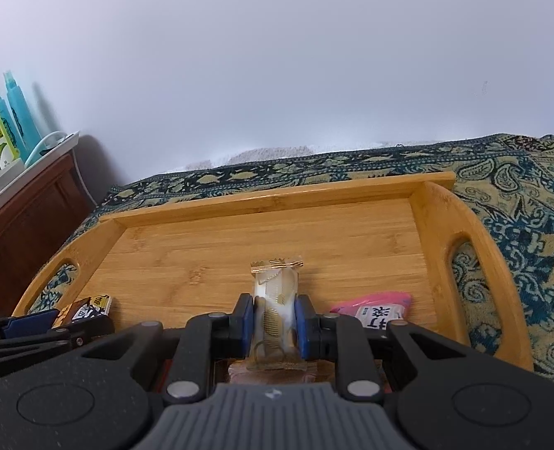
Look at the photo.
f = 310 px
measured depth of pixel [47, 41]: 38 cm.
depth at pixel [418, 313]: 16 cm.
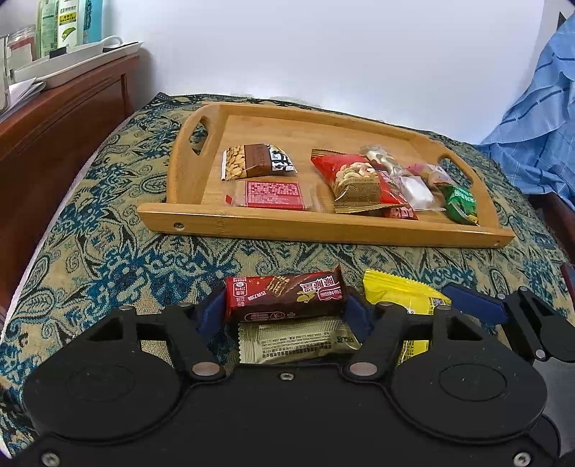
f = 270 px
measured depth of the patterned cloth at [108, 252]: 18 cm.
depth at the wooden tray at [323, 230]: 20 cm.
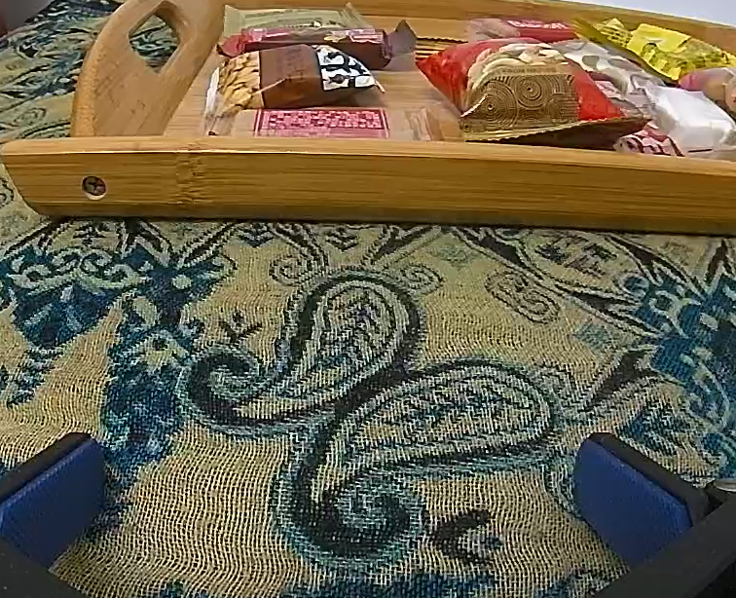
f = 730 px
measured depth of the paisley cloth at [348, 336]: 18 cm.
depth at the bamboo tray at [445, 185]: 22 cm.
